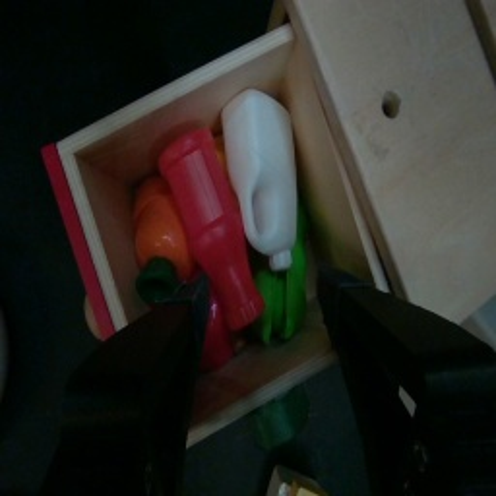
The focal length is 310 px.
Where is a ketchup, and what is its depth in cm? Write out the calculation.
Location: (196, 210)
Opposite edges: (188, 241), (241, 221)
Apparent size = sqrt((241 - 188)**2 + (241 - 221)**2) = 57 px
True size ~ 2.7 cm
Distance = focal length * true size / apparent size = 310 * 2.7 / 57 = 14.7 cm
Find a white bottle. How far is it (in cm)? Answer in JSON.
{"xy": [264, 171], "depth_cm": 15.0}
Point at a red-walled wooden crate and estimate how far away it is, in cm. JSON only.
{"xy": [74, 214], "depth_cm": 12.6}
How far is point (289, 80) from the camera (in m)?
0.153
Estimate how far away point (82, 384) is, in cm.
7.2
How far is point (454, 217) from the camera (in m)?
0.132
